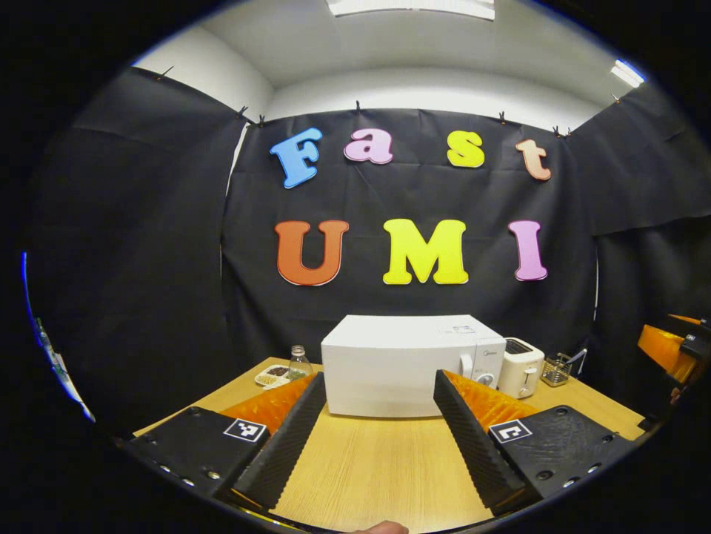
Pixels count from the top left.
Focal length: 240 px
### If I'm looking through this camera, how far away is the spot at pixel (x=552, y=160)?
Roughly 771 millimeters

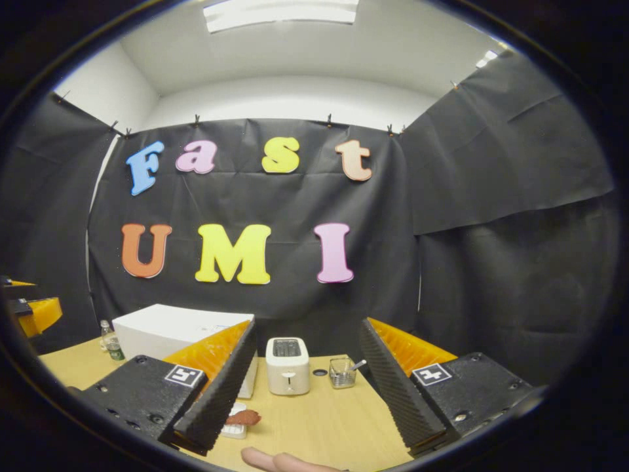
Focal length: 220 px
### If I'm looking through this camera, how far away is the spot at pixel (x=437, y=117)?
Roughly 774 millimeters

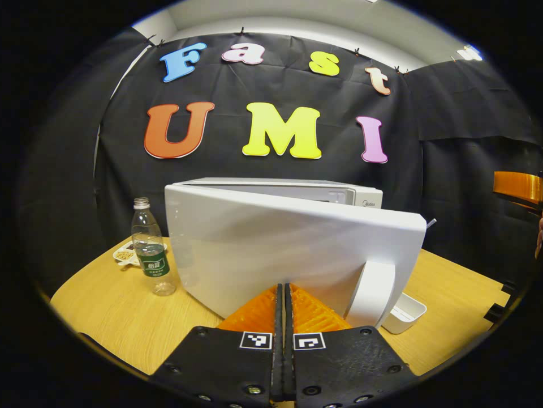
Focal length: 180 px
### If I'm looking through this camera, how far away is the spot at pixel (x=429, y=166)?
Roughly 724 millimeters

